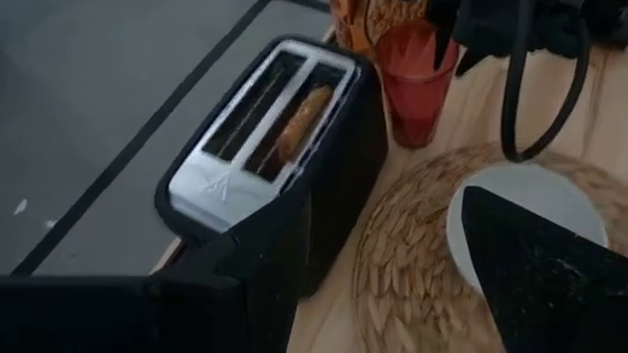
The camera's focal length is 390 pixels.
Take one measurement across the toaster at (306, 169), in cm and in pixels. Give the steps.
Real size ≈ 20.1 cm
Opposite edges: (209, 115), (364, 202)
Apparent size = √((364 − 209)² + (202 − 115)²) = 178 px
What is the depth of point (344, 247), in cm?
46.8
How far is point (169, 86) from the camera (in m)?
1.80
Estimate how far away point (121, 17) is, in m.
2.11
